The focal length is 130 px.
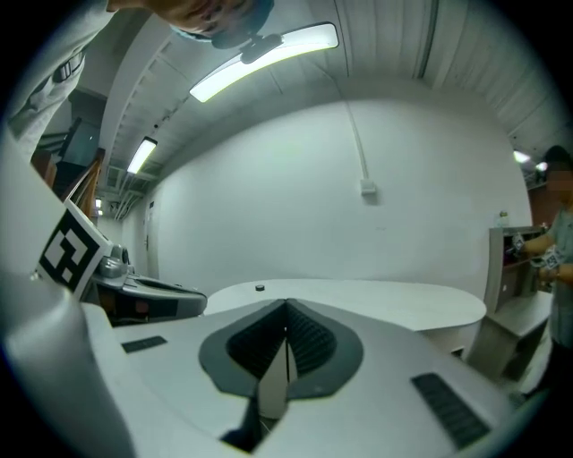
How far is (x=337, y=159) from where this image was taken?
0.829m

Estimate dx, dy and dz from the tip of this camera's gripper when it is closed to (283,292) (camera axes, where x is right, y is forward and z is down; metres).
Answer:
(-0.015, 0.526, 0.255)

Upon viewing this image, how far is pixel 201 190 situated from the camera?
130.4 centimetres

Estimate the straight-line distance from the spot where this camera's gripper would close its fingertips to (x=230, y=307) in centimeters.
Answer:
49.1

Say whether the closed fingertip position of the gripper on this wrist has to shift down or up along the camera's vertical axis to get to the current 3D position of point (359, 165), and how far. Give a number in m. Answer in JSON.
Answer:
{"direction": "up", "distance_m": 0.479}

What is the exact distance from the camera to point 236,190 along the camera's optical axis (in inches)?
43.89

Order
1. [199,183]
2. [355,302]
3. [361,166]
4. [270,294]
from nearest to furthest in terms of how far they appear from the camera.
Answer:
[355,302] → [270,294] → [361,166] → [199,183]

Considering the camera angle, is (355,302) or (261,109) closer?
(355,302)

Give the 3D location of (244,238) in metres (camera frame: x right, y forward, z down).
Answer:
(-0.345, 1.053, 0.062)

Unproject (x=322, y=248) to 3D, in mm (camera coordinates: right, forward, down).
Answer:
(221, 837, 112)

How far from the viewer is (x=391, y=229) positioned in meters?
0.693

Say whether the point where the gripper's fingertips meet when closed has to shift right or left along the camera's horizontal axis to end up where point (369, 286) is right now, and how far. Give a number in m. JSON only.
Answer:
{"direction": "right", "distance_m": 0.439}

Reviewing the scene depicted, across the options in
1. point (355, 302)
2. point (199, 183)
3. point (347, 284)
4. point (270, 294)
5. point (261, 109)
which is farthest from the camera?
point (199, 183)

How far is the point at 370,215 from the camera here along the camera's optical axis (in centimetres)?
74.5

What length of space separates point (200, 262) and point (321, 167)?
1.427 meters

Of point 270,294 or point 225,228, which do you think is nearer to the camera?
point 270,294

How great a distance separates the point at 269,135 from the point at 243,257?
41.93 inches

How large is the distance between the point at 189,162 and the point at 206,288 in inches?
64.07

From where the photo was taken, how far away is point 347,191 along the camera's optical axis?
800 millimetres

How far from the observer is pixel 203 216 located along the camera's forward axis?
126.4 cm

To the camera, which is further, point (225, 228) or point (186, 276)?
point (186, 276)

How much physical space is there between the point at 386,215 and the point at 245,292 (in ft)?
2.969

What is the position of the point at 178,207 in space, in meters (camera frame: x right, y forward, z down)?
(-1.442, 1.487, -0.312)

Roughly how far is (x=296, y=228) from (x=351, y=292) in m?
0.510

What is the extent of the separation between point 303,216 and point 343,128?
737 mm

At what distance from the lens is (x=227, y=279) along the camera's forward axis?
1.100 metres

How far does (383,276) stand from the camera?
689 millimetres
